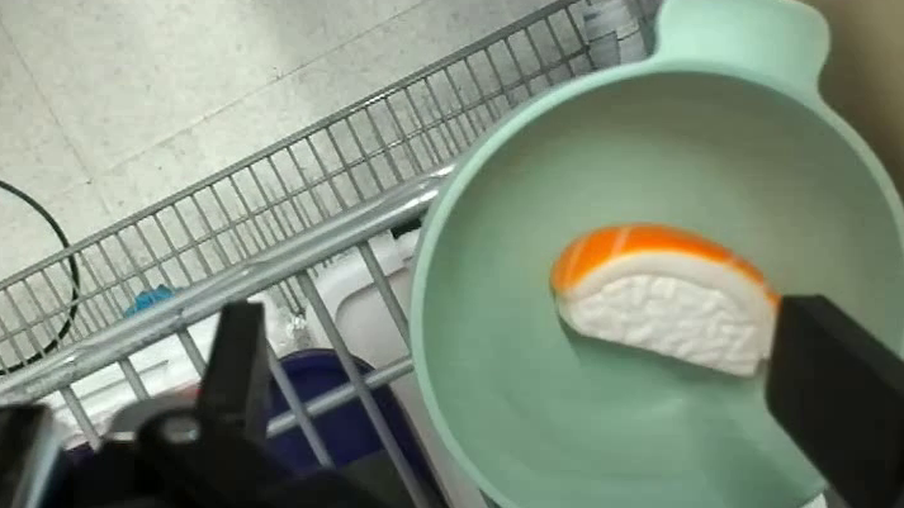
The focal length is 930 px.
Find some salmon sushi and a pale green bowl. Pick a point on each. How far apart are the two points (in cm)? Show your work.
Salmon sushi: pixel (667, 311), depth ≈ 24.0 cm
Pale green bowl: pixel (521, 426), depth ≈ 25.0 cm
Gap across the image ≈ 4.8 cm
Depth gap = 25.0 − 24.0 = 1.0 cm
Total distance = √(gap across the image² + depth gap²) = √(4.8² + 1.0²) = 4.9 cm
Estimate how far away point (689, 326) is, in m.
0.24
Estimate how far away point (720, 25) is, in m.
0.21
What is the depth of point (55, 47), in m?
0.95
